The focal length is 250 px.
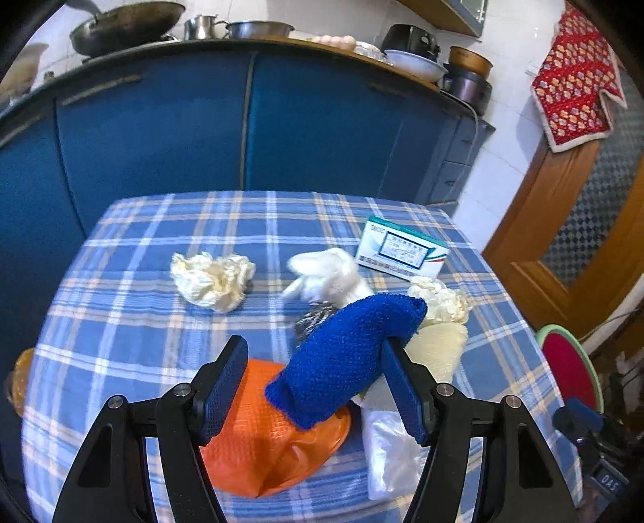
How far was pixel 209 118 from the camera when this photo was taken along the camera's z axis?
1.191 feet

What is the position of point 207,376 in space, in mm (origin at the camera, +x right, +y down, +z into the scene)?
(-40, 38, 80)

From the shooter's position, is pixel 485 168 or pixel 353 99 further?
pixel 485 168

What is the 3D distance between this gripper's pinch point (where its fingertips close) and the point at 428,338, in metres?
0.072

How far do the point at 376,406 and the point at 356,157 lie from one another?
65.6 cm

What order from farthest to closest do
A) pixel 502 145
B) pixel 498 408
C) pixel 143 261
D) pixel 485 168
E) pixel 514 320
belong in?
pixel 485 168, pixel 502 145, pixel 514 320, pixel 143 261, pixel 498 408

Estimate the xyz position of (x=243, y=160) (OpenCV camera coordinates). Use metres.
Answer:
(-0.155, -0.241, 0.471)

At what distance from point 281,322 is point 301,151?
0.468m

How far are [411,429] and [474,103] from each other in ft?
4.171

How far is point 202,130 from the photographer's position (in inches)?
14.73

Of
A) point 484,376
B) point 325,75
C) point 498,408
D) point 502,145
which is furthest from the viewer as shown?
point 502,145

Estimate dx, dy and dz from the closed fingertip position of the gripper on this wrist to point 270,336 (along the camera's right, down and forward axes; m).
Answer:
(-0.035, 0.013, 0.055)

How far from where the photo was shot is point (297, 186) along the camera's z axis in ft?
1.972

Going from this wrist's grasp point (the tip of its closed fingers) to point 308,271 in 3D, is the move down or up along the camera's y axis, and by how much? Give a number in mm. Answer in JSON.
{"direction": "up", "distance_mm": 37}

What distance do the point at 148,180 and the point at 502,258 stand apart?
149.5 cm

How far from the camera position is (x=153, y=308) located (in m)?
0.180

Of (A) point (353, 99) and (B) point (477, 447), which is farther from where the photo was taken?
(A) point (353, 99)

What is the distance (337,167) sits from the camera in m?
0.628

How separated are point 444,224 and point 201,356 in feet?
1.281

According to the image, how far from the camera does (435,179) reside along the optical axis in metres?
0.937

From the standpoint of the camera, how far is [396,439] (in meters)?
0.117

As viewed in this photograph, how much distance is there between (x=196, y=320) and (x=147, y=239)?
13.6 centimetres

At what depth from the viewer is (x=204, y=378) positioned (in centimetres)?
7.9

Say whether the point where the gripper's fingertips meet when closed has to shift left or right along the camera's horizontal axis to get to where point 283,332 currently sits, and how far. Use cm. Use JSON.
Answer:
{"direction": "left", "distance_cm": 2.5}

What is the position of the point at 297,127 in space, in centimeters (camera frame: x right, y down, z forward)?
(-4.2, -32.4, 47.8)

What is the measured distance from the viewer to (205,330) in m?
0.178

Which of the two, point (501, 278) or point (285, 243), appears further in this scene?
point (501, 278)
